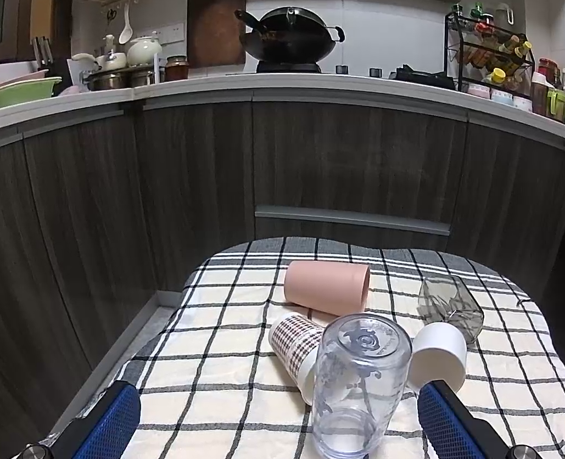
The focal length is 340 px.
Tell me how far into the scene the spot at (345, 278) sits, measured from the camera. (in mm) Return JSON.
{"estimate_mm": 416}

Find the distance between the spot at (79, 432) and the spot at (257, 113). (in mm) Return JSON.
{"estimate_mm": 920}

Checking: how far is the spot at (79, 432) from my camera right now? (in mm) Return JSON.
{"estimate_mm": 65}

